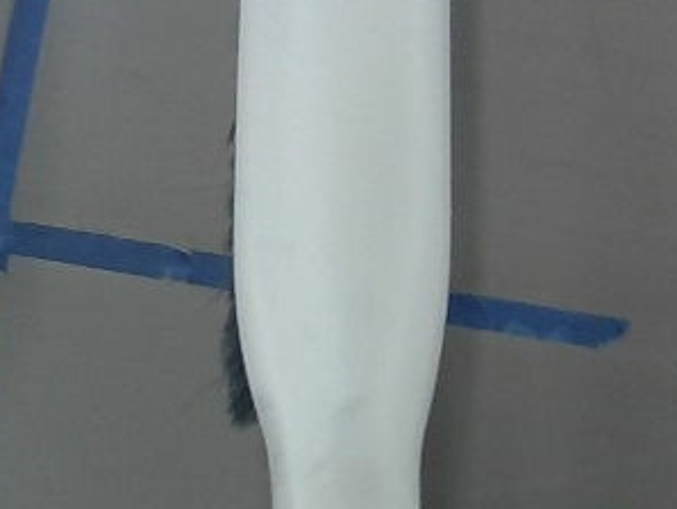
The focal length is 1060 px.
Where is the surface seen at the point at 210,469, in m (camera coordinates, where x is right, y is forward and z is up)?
(-0.035, 0.286, -0.059)

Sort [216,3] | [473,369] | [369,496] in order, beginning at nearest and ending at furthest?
[369,496] → [473,369] → [216,3]

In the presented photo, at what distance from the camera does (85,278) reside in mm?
295

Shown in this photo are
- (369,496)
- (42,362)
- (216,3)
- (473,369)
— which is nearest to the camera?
(369,496)

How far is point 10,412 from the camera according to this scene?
280 millimetres

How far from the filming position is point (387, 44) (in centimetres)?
18.7

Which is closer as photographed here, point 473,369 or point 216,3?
point 473,369

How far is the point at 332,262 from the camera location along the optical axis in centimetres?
17.2

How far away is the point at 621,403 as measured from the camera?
314 mm

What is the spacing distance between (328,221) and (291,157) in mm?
14

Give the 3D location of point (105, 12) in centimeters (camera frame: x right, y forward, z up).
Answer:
(-7.0, 32.1, 7.3)

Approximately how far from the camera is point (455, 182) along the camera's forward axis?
32.6cm

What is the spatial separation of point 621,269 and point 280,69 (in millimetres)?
175

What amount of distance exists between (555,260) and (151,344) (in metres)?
0.124

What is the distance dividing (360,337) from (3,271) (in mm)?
156

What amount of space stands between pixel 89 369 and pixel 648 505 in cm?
16.4

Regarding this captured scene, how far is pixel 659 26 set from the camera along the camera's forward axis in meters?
0.356

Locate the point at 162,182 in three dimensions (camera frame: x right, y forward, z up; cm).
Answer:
(-5.1, 30.8, 2.1)

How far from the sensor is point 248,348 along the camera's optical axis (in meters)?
0.177

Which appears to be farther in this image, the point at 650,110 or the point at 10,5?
the point at 650,110

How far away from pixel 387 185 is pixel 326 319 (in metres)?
0.026

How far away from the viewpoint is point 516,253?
0.323 meters

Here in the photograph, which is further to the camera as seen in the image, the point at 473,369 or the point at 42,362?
the point at 473,369
